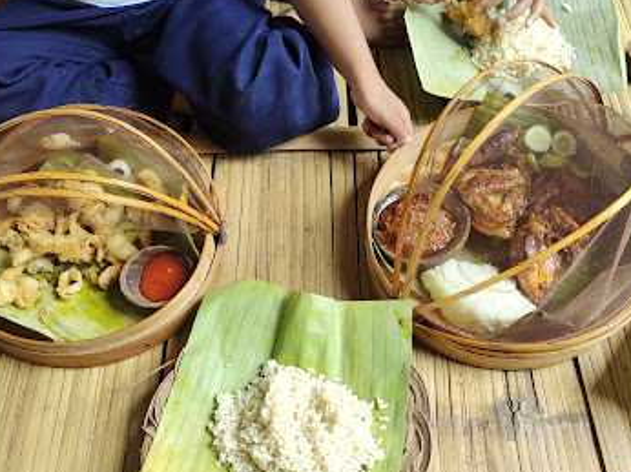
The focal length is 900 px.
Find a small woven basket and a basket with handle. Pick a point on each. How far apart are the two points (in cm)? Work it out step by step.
Small woven basket: pixel (411, 449), depth ≈ 75.9 cm
Basket with handle: pixel (520, 219), depth ≈ 85.7 cm
Gap across the image ≈ 22.8 cm
Depth gap = 85.7 - 75.9 = 9.8 cm
Distance = √(gap across the image² + depth gap²) = √(22.8² + 9.8²) = 24.8 cm
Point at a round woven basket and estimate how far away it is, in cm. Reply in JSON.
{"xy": [493, 348], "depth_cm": 79.7}
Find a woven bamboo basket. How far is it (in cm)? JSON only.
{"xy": [496, 347], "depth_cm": 79.5}
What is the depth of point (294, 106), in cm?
92.5
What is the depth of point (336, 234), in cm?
90.9
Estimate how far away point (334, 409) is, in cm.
73.8
